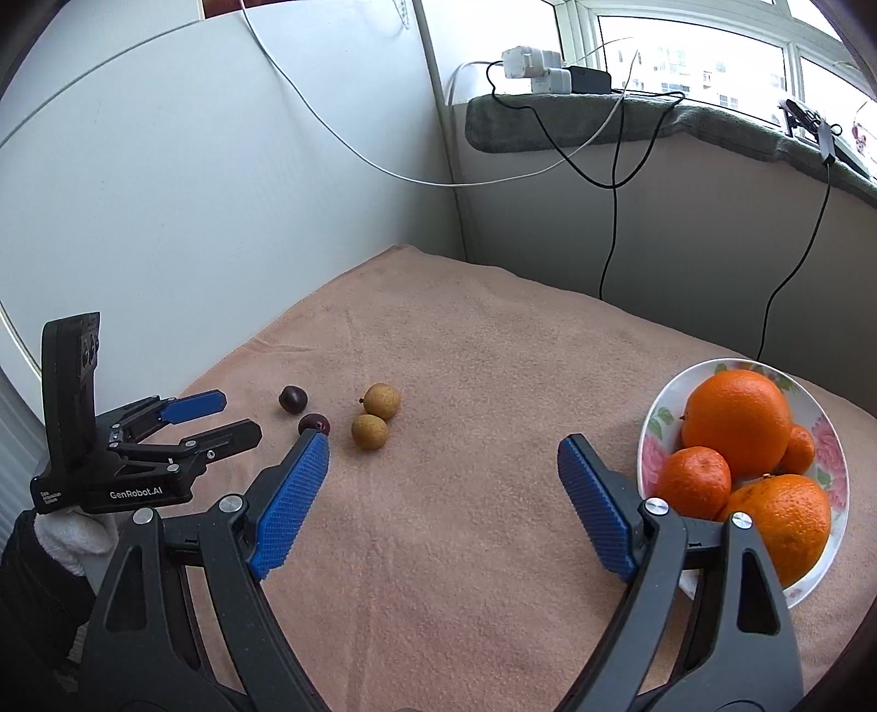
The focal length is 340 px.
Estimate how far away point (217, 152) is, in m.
0.243
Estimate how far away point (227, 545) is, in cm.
5.4
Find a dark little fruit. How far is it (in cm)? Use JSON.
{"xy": [294, 398], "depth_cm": 25.9}
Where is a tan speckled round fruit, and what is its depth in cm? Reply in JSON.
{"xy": [370, 431], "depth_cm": 22.0}
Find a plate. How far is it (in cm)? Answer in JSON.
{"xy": [659, 438], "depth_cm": 16.1}
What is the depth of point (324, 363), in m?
0.308
